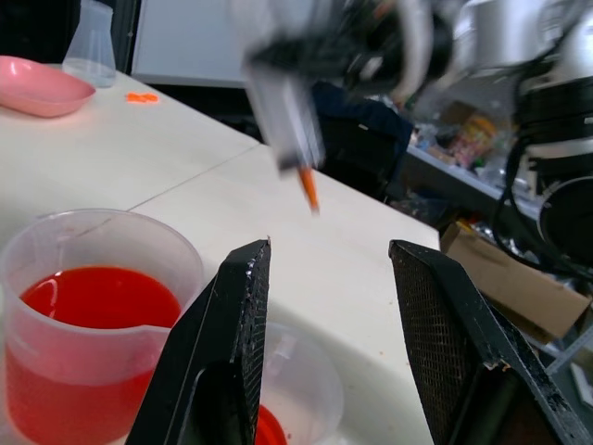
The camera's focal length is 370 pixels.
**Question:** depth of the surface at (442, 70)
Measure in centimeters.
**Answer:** 22.9 centimeters

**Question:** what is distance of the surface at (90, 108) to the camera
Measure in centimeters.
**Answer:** 58.0 centimeters

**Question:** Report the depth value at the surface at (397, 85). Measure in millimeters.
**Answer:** 221 millimeters

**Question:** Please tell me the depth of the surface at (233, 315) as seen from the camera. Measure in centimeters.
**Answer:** 6.6 centimeters

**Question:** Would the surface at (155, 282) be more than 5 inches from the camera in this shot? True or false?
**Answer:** True

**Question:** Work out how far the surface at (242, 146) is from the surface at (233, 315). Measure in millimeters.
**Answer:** 668 millimeters

